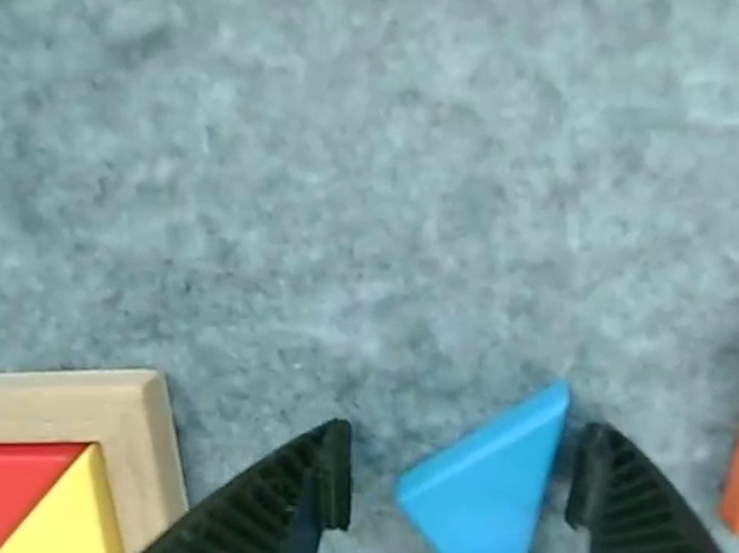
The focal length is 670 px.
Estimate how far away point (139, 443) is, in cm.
11.6
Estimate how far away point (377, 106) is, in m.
0.104
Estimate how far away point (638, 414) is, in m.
0.112
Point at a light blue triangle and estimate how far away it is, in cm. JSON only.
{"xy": [470, 496], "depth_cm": 11.1}
